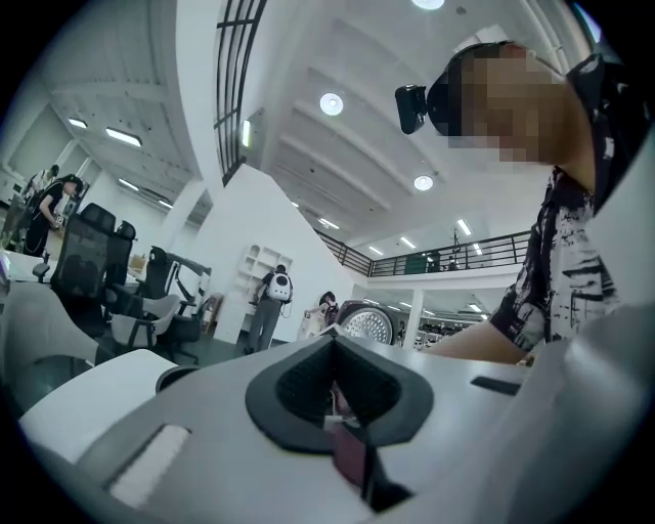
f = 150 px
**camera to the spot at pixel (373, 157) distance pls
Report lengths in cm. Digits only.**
467

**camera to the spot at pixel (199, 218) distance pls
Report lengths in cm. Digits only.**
405

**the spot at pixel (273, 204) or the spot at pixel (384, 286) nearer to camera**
spot at pixel (273, 204)

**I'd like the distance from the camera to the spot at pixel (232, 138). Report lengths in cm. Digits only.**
236

